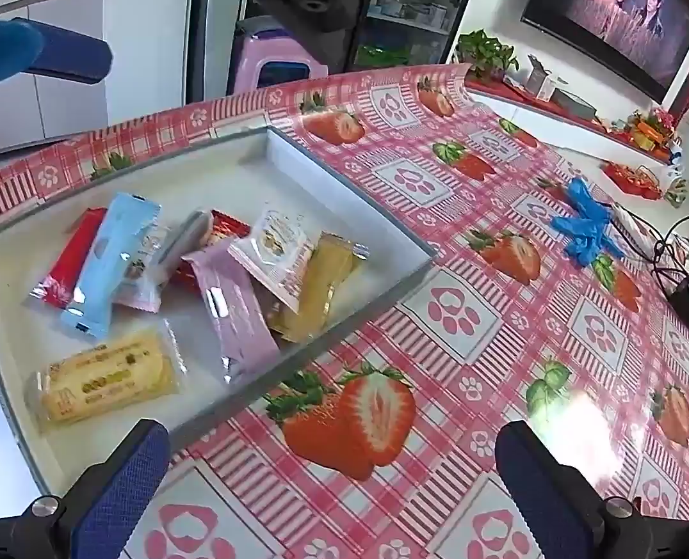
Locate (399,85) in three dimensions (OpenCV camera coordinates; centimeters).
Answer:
(8.3, -28.9, 53.2)

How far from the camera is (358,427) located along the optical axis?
0.719 ft

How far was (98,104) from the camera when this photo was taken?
3.612ft

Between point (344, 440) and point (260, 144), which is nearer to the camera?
point (344, 440)

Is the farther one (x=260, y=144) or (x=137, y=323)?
(x=260, y=144)

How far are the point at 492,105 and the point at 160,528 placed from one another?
2165mm

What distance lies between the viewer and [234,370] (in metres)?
0.217

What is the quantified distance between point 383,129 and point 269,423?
40.3 cm

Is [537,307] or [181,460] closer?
[181,460]

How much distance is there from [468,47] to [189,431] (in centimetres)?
214.2

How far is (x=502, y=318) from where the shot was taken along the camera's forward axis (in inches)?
12.11

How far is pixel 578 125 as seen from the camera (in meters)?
2.067

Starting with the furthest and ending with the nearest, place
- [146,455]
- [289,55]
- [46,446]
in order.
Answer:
[289,55], [46,446], [146,455]

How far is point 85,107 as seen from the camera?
1084 millimetres

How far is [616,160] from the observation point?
2.402m

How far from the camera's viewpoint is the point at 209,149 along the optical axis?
32.4 centimetres

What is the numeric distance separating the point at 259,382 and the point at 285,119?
312 millimetres

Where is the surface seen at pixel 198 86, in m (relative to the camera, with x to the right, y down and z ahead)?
(-0.451, -0.620, 1.081)

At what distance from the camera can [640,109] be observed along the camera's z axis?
2.395 meters

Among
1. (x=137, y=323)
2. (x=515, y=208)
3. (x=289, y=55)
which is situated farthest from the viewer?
(x=289, y=55)

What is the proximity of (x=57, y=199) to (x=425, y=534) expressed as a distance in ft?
1.100

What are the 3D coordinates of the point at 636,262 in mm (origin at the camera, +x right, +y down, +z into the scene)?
(421, -33, 457)

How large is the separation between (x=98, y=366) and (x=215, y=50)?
1.136 metres
